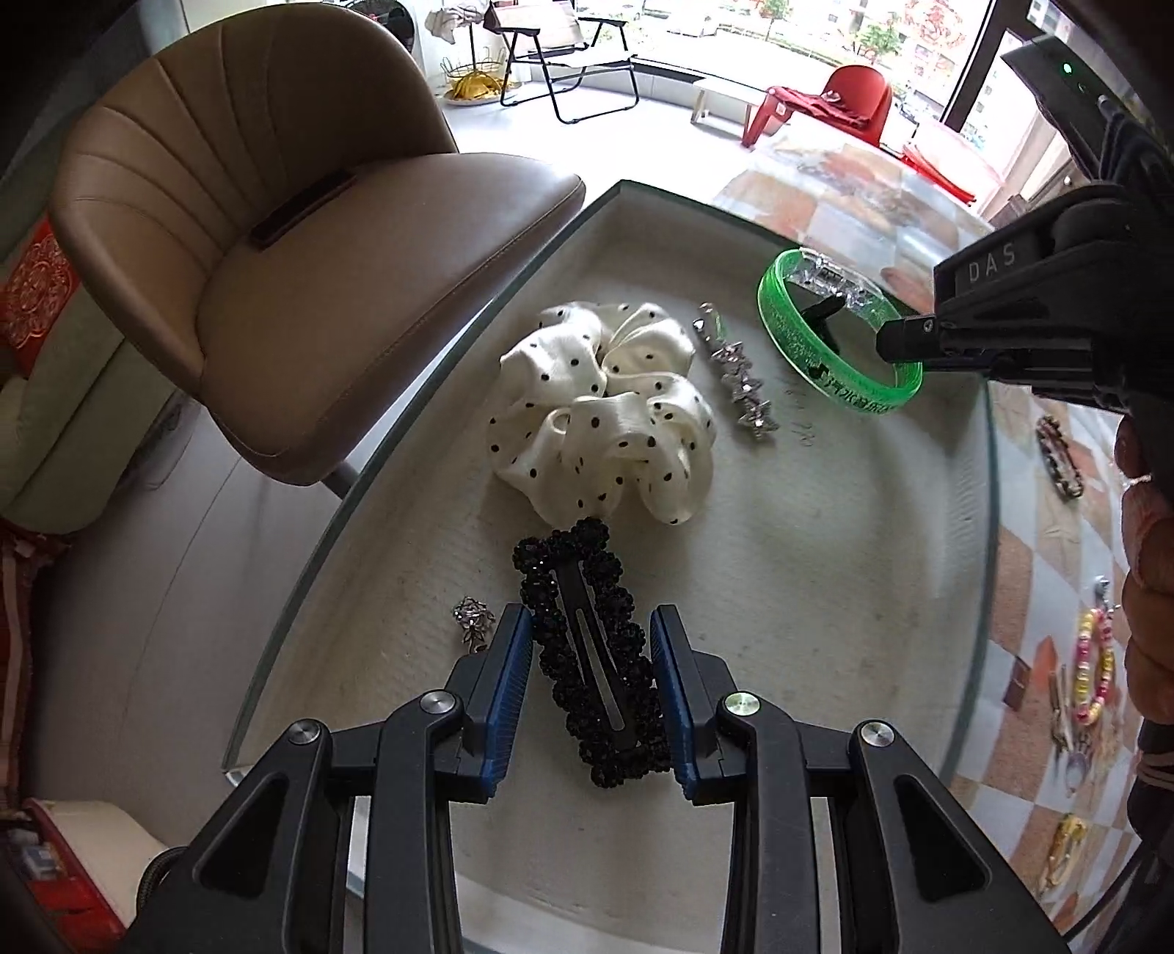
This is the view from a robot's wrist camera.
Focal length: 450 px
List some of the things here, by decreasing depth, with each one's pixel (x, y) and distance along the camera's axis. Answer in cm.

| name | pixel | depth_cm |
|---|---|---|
| silver hair clip | [735, 368] | 16.9 |
| white tray | [836, 565] | 15.1 |
| silver hair clip | [477, 622] | 13.8 |
| green plastic bracelet | [820, 366] | 13.4 |
| black beaded hair clip | [586, 633] | 12.7 |
| white polka dot scrunchie | [597, 403] | 12.3 |

